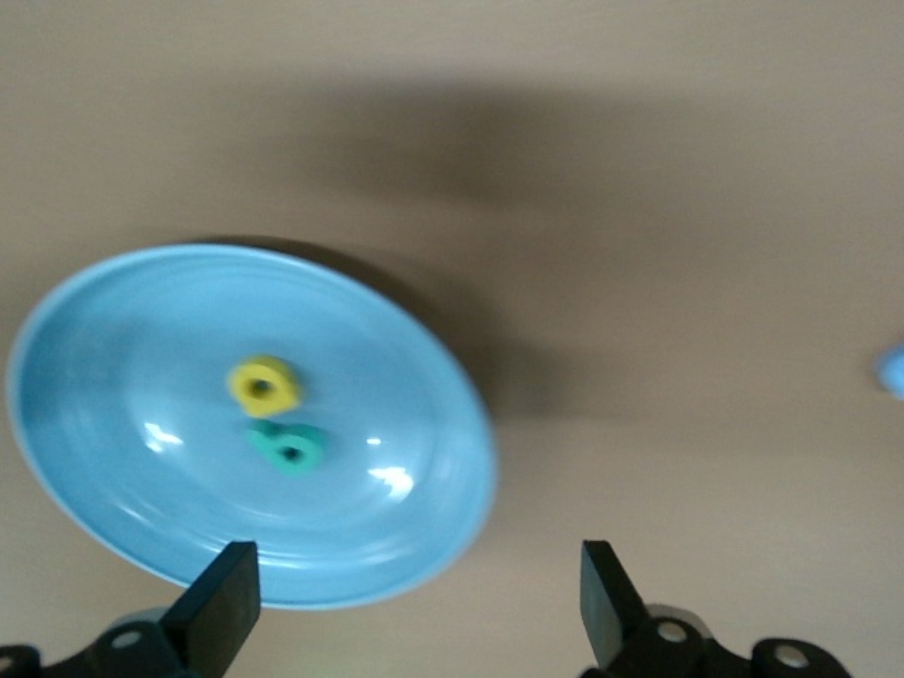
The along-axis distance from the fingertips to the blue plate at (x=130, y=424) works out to 8 centimeters.
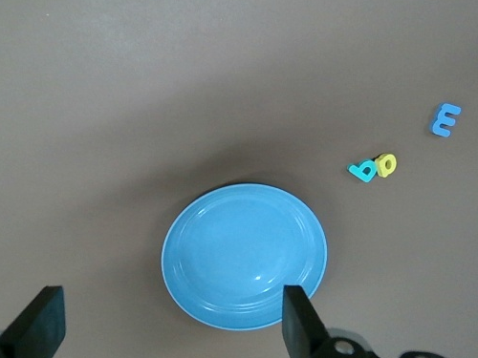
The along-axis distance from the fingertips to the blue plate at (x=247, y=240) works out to 28 centimeters.
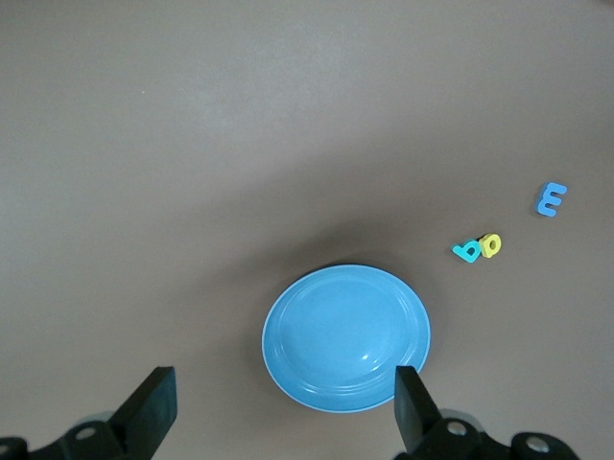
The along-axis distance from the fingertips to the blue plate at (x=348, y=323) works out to 28 centimeters.
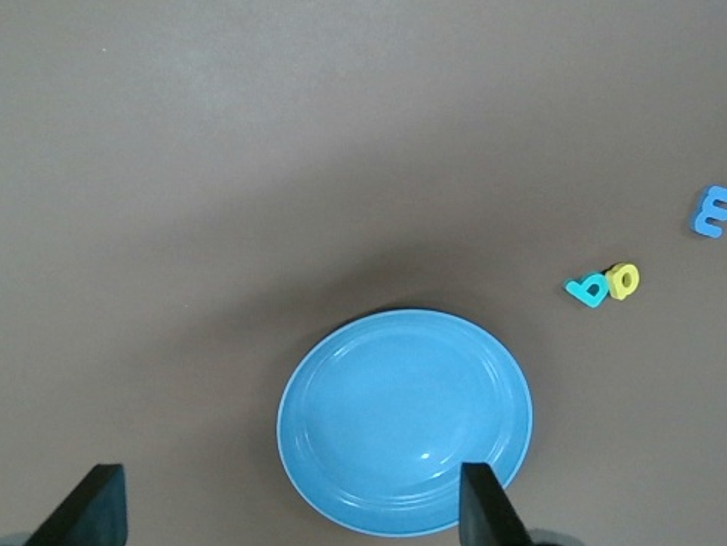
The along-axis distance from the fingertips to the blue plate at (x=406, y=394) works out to 29 centimeters.
